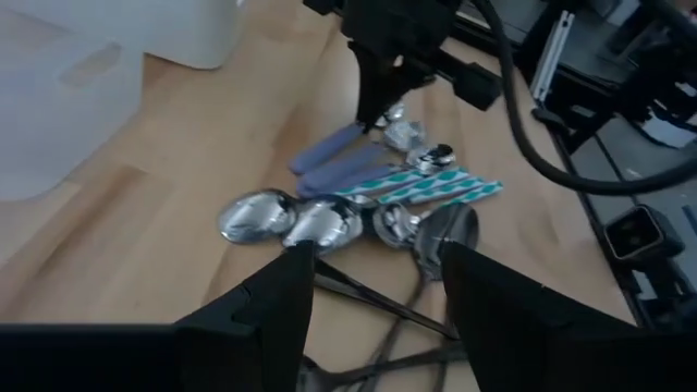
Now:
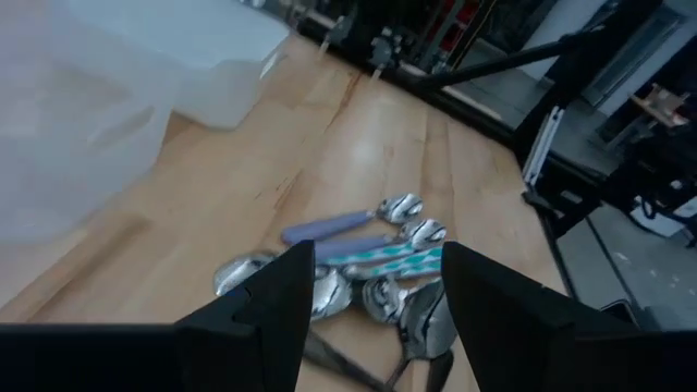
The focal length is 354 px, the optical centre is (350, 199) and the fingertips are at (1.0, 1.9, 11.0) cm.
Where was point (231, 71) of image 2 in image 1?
out of view
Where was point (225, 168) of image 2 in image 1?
[215, 109]
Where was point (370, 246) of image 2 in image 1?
[377, 175]
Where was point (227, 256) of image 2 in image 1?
[227, 198]
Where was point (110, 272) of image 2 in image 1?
[108, 225]
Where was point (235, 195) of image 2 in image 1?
[229, 136]
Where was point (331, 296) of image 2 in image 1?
[341, 227]
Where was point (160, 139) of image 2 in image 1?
[137, 82]
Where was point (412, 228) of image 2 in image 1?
[418, 154]
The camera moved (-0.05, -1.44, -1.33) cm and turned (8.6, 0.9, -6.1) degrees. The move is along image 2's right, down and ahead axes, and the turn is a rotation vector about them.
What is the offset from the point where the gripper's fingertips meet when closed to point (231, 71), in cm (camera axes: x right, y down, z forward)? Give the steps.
In image 1: out of view, so can't triangulate
Depth: about 31.1 cm
Right of the camera: about -10.6 cm
Down from the camera: about -11.4 cm
Offset = (right, down, depth) - fingertips = (-10.6, -11.4, 31.1) - (1.0, 1.9, 11.0) = (-11.6, -13.3, 20.1) cm
Would closing now pinch that exact spot? no
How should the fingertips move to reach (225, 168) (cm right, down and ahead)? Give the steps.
In image 1: (215, 109)
Lens distortion: small
Corrected for the turn = (215, 109) rotated by (-8.6, -0.9, 6.1) degrees = (220, 150)
Disparity in y = 150 - 168 = -18 px
Pixels from centre = 150 - 199 = -49 px
Depth = (focal length * move down - pixels from centre * move ahead) / disparity = (354 * (-1.44) - (-49) * (-1.33)) / (-18) = (-509.76 - 65.17) / (-18) = -574.93 / (-18) = 31.9 cm
Right of the camera = (x - centre x) * depth / focal length = (225 - 350) * 31.9 / 354 = -11.3 cm
Down from the camera = (y - centre y) * depth / focal length = (168 - 199) * 31.9 / 354 = -2.8 cm
Offset = (right, down, depth) - fingertips = (-11.3, -2.8, 31.9) - (1.0, 1.9, 11.0) = (-12.3, -4.7, 20.9) cm
Would closing now pinch that exact spot? no
